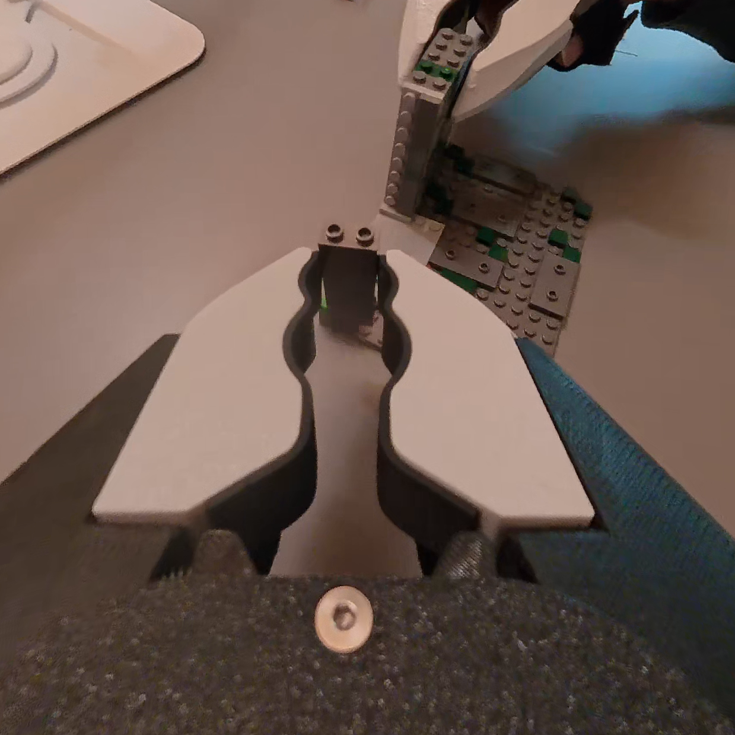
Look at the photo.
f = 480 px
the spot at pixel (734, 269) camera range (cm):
24.0
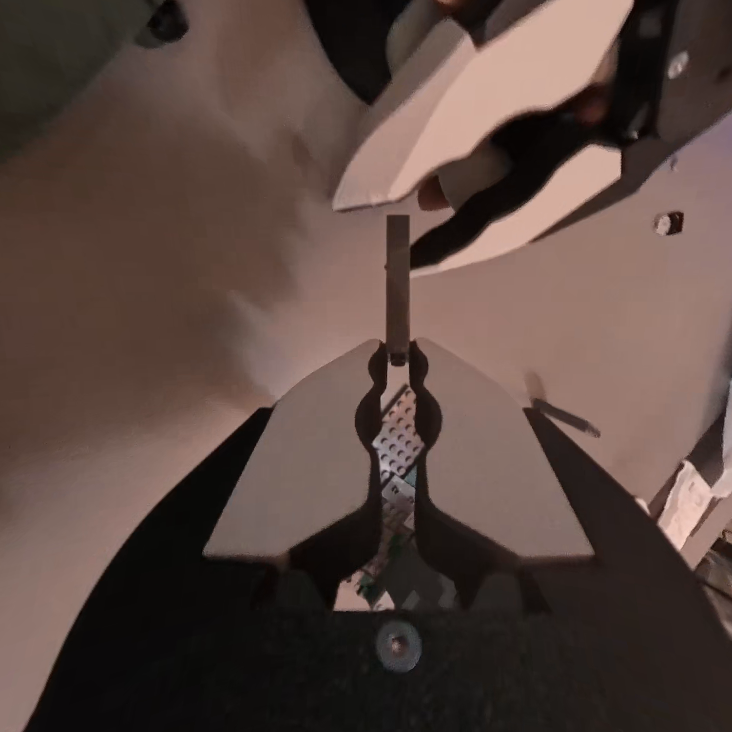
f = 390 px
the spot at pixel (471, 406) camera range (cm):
9.4
